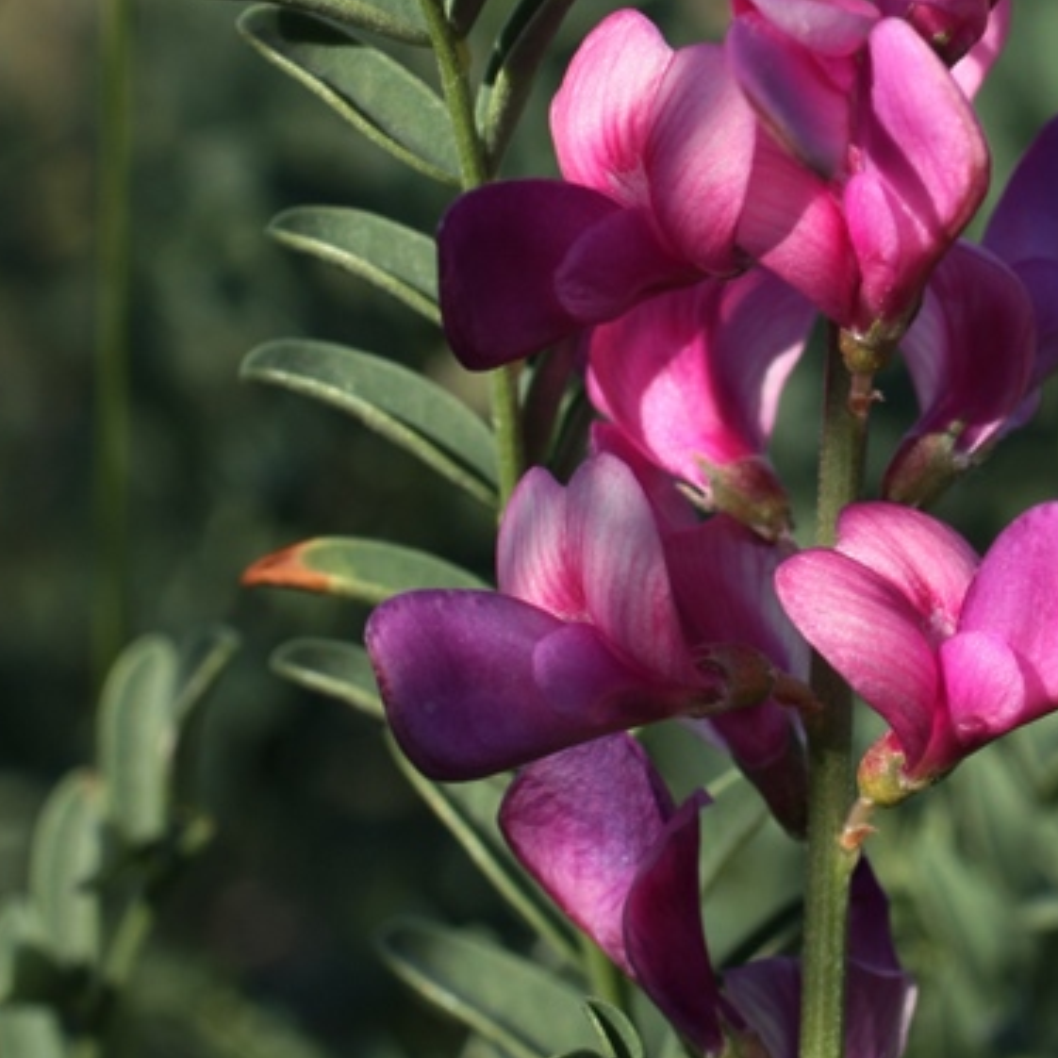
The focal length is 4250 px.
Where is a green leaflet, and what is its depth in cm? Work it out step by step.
Pixel: (386, 405)
Endpoints: (267, 343), (496, 468)
Size in pixels = sqrt((496 - 267)^2 + (468 - 343)^2) = 261 px
Actual size ≈ 1.1 cm
Distance = focal length * actual size / size in pixels = 4250 * 1.1 / 261 = 17.9 cm
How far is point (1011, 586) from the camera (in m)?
0.154
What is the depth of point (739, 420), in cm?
16.8
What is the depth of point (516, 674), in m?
0.156
